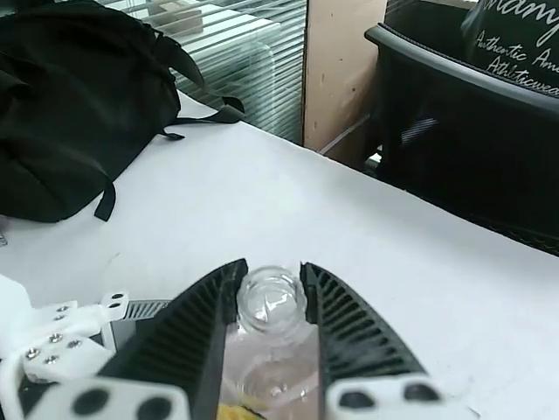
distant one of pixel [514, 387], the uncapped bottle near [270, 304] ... pixel [514, 387]
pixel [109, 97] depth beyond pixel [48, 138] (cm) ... 11.8
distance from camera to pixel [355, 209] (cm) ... 56.2
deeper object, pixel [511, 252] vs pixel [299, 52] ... pixel [299, 52]
